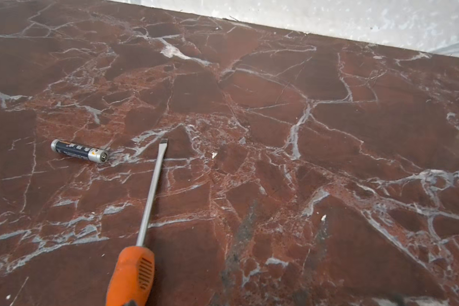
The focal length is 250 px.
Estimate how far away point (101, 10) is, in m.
0.36
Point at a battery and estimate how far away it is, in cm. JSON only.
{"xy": [79, 150], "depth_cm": 20.0}
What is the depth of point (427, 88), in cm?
30.2
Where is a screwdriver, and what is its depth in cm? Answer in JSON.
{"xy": [131, 281], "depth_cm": 13.6}
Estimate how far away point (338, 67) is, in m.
0.31
